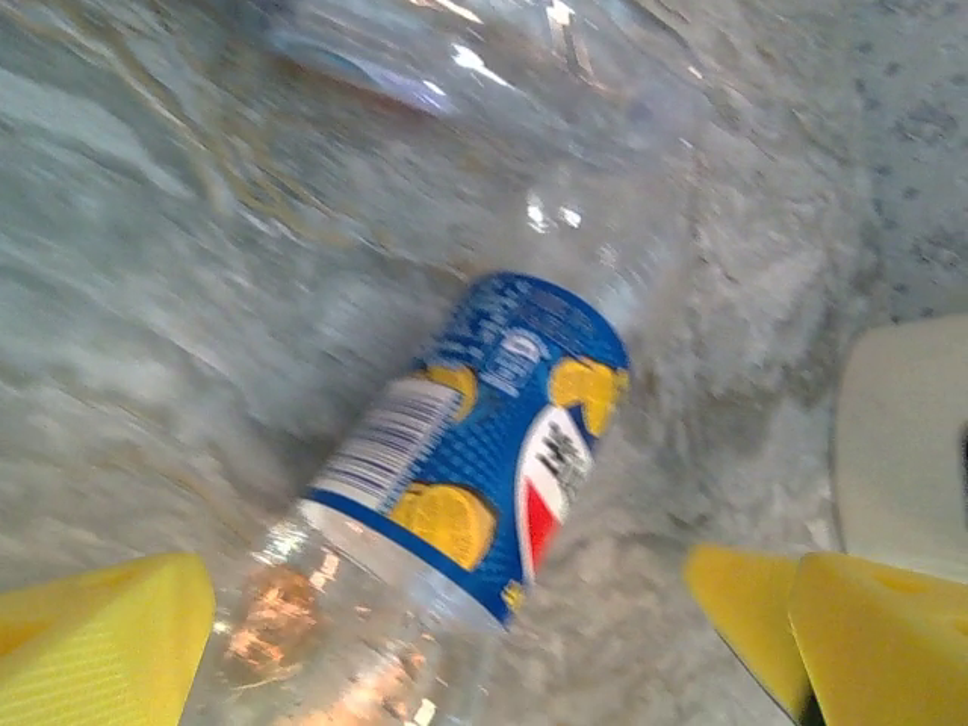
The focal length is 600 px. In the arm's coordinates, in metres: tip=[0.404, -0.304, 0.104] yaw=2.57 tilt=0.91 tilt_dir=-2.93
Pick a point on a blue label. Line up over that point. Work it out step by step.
Blue label: pixel (465, 465)
Spot straight below the gripper: (283, 531)
Error right in the picture ~ 0.016 m
Error up in the picture ~ 0.019 m
Picture right, in the arm's axes = (cos(yaw), sin(yaw)) = (cos(2.57), sin(2.57)) = (-0.841, 0.541)
Picture up, in the arm's axes = (-sin(yaw), cos(yaw)) = (-0.541, -0.841)
Move = error right * picture right + error up * picture up = 0.016 * (-0.841, 0.541) + 0.019 * (-0.541, -0.841) = (-0.024, -0.007) m
New position = tip + move = (0.404, -0.304) + (-0.024, -0.007) = (0.380, -0.311) m
Length of the move = sqrt((-0.024)**2 + (-0.007)**2) = 0.025 m
Lined up before moving (within 0.02 m)? 0.025 >= 0.02, so no
